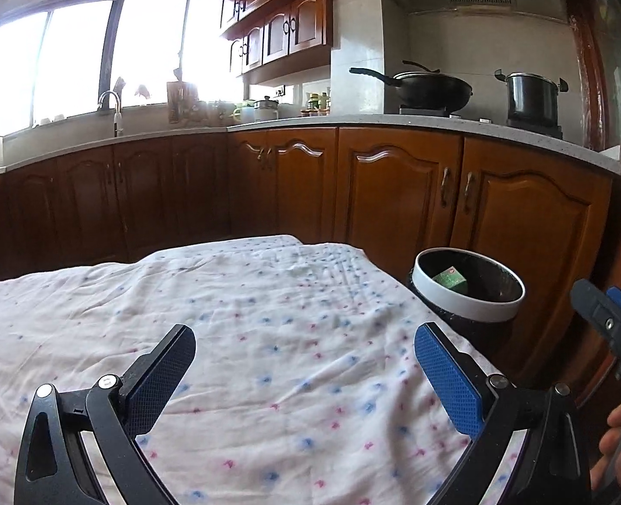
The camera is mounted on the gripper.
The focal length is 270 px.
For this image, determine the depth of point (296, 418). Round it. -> 0.19 meters
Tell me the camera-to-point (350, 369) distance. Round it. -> 0.24 meters
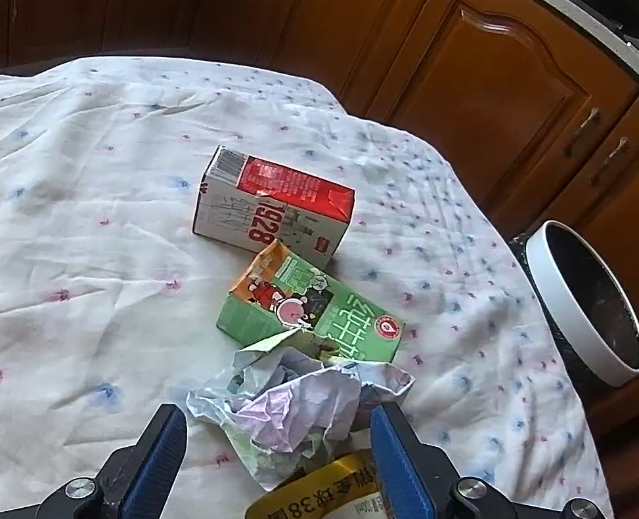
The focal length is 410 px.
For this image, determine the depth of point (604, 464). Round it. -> 0.65 meters
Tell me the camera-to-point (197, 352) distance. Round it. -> 0.19 meters
